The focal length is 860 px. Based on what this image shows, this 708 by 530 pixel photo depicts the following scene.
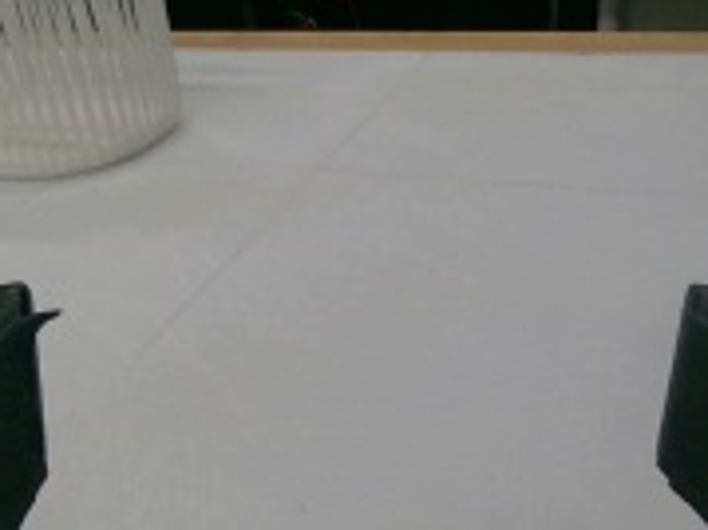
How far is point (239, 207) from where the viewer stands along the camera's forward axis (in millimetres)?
342

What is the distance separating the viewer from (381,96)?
0.431 metres

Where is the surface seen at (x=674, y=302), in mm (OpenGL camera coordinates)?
(94, -11, -261)

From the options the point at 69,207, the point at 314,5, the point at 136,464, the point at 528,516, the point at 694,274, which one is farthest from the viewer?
the point at 314,5

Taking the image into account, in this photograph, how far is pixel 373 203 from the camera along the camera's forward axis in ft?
1.092

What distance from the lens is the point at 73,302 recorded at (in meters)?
0.293

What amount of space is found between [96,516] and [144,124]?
23.0 centimetres

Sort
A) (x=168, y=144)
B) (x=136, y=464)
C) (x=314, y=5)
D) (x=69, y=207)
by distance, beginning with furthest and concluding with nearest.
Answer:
(x=314, y=5) → (x=168, y=144) → (x=69, y=207) → (x=136, y=464)

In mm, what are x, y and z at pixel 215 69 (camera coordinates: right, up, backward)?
(-81, 113, -499)

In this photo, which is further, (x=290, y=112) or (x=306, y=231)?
(x=290, y=112)

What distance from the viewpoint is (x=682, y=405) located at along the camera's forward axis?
0.324 ft

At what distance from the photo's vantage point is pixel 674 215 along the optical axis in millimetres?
305

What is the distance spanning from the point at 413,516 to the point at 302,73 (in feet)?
1.071

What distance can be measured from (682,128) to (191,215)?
20.2cm

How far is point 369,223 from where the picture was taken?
0.321 meters

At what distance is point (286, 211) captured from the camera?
336mm

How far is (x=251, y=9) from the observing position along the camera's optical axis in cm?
202.8

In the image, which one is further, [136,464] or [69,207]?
[69,207]

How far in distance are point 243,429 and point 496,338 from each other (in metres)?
0.079

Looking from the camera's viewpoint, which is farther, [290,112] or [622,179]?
[290,112]

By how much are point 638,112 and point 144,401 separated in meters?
0.252

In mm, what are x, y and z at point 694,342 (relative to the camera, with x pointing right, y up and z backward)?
(37, -8, -96)

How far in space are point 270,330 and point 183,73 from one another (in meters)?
0.278
